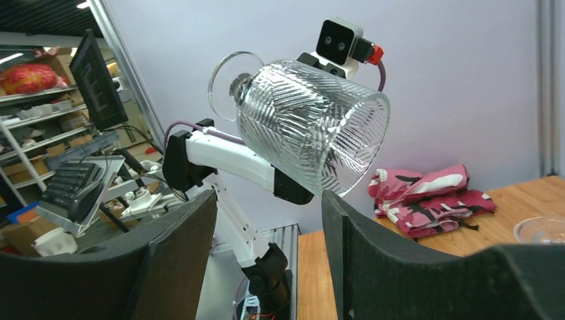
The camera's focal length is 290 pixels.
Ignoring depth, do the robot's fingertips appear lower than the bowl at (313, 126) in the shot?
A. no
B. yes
B.
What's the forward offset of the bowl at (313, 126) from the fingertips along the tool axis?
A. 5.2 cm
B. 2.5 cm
B.
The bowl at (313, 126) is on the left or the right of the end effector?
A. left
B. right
B.
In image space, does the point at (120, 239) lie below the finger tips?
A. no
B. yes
B.
